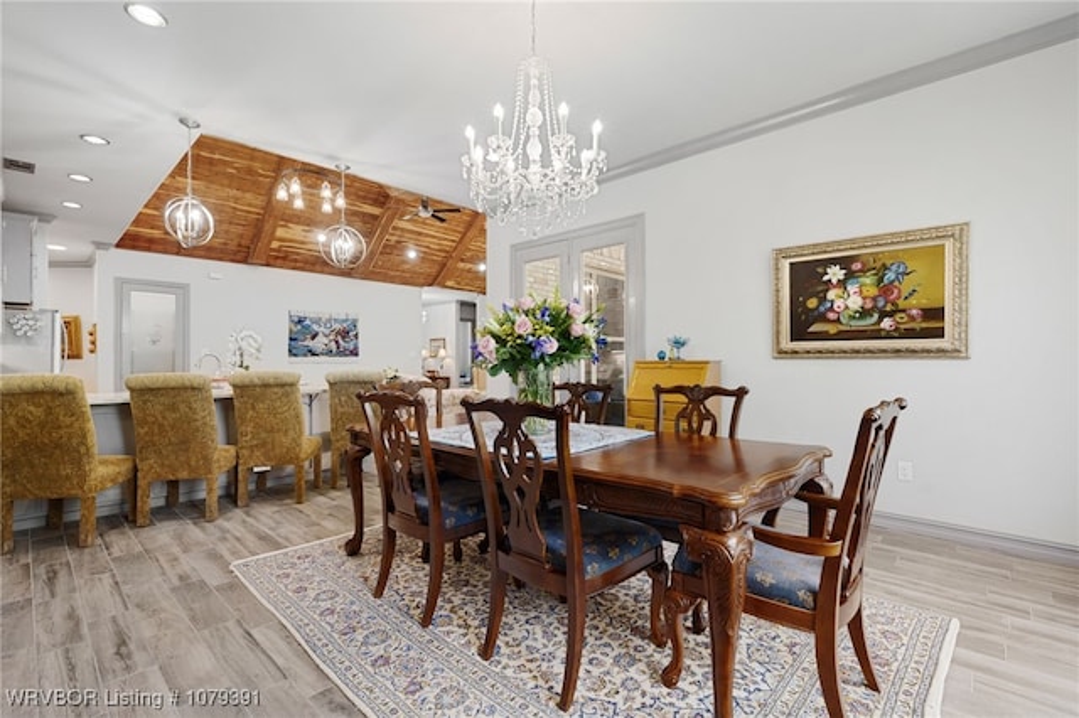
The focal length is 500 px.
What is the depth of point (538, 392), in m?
2.354
